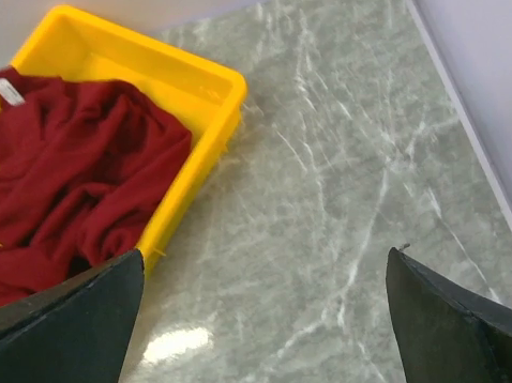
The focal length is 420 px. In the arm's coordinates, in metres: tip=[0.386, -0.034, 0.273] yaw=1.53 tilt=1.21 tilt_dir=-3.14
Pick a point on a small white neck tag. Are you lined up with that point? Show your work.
Small white neck tag: at (5, 89)
Going straight down, the gripper lands at: (306, 319)
Offset right in the picture: about -0.287 m
Offset up in the picture: about 0.214 m
Picture right, in the arm's axes = (cos(yaw), sin(yaw)) = (cos(1.53), sin(1.53)) = (0.041, 0.999)
Picture up, in the arm's axes = (-sin(yaw), cos(yaw)) = (-0.999, 0.041)
Move = offset right * picture right + offset up * picture up = -0.287 * (0.041, 0.999) + 0.214 * (-0.999, 0.041) = (-0.226, -0.278) m
Target = tip + move = (0.386, -0.034) + (-0.226, -0.278) = (0.160, -0.312) m
Distance to move = sqrt((-0.226)^2 + (-0.278)^2) = 0.358 m
Lined up (within 0.02 m)? 0.358 >= 0.02, so no
